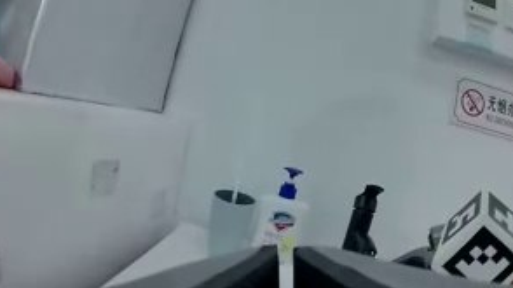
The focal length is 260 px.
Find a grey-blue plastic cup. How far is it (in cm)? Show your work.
Position in the image: (231, 210)
Opposite edges: (210, 222), (252, 224)
Apparent span = sqrt((252 - 210)^2 + (224 - 222)^2) = 42 px
Physical span: about 7.5 cm
Depth = focal length * physical span / apparent span = 260 * 7.5 / 42 = 46.4 cm
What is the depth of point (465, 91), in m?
0.559
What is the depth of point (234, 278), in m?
0.079
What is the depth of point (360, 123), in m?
0.581
